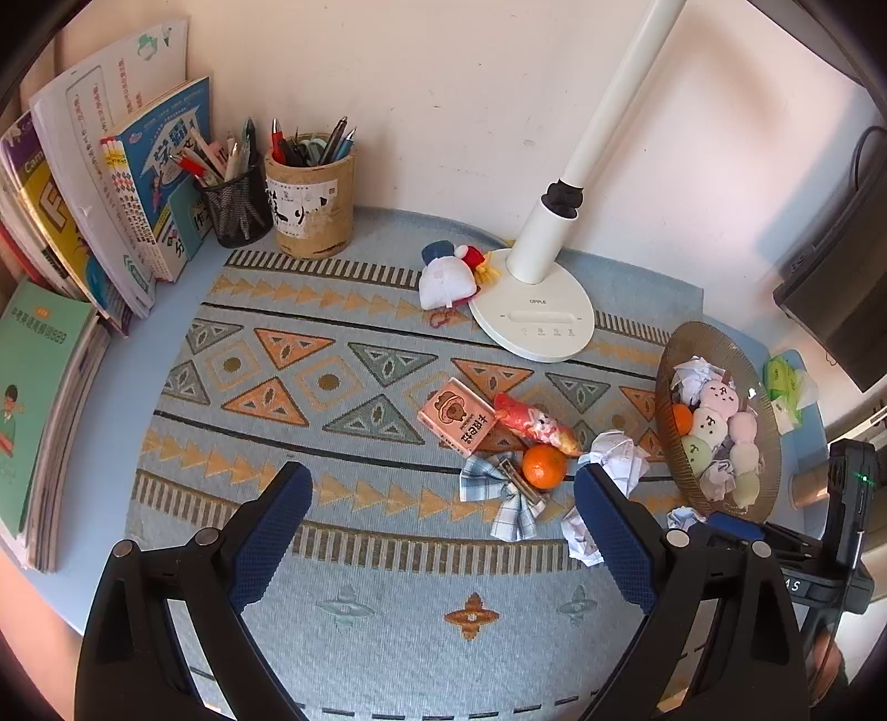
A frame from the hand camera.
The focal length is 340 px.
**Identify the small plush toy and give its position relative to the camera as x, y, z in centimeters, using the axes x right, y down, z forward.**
0.6, -8.8, 32.9

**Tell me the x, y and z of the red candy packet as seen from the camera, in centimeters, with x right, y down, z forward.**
7.6, 4.6, 27.4

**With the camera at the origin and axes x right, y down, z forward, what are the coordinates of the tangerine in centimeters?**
8.6, 7.9, 26.3

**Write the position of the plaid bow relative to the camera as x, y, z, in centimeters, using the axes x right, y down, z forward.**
5.6, 10.9, 26.8

